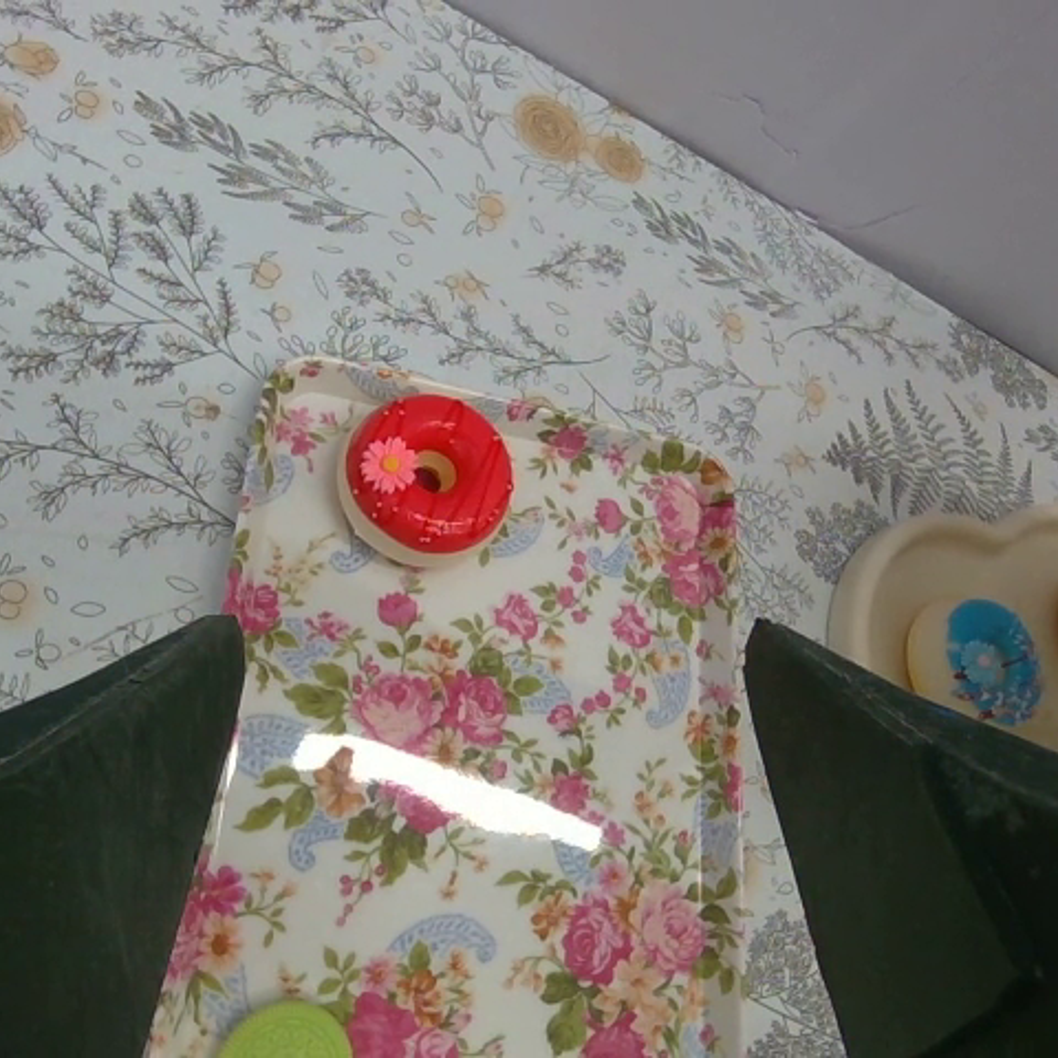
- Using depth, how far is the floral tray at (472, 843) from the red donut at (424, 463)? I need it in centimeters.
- 14 cm.
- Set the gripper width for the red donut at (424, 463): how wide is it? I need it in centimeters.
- 7 cm.
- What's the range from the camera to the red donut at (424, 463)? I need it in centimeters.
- 33 cm.
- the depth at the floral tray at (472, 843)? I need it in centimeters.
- 32 cm.
